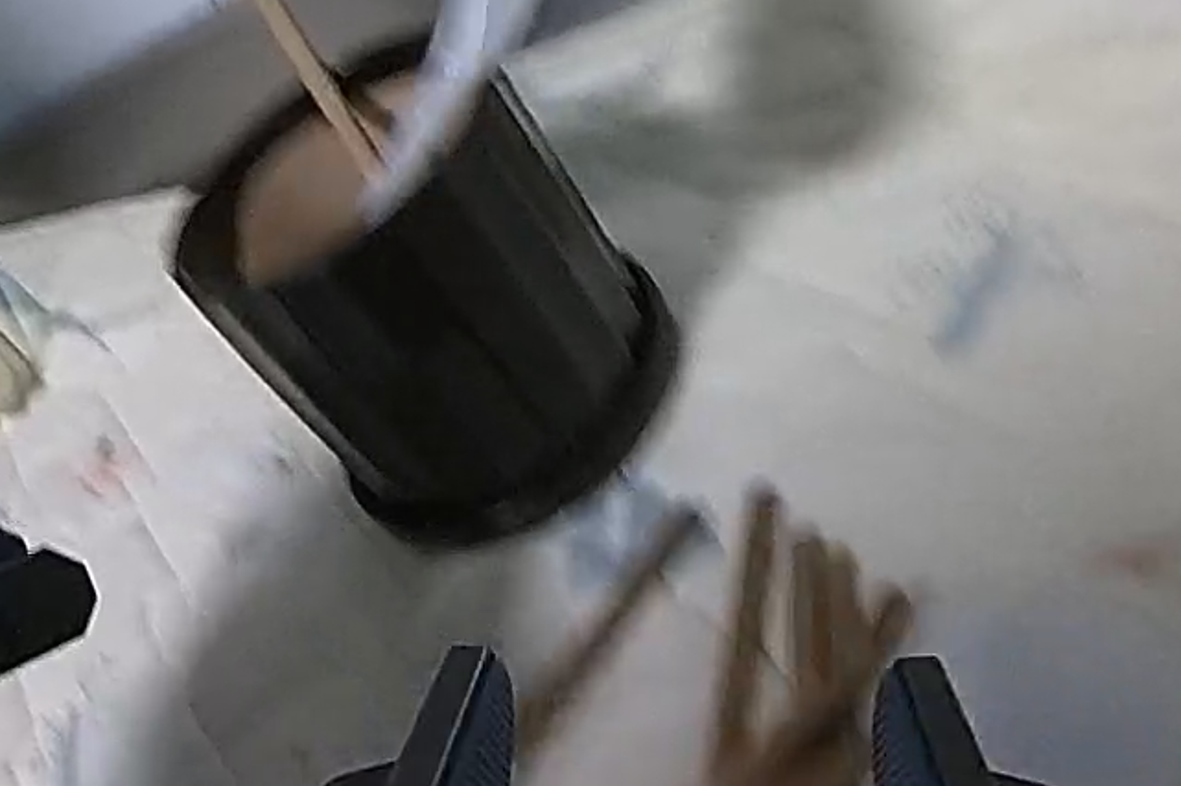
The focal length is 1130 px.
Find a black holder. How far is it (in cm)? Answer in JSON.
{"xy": [479, 358], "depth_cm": 28.0}
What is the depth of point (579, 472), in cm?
31.0
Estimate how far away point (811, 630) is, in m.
0.26
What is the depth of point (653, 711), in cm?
26.4
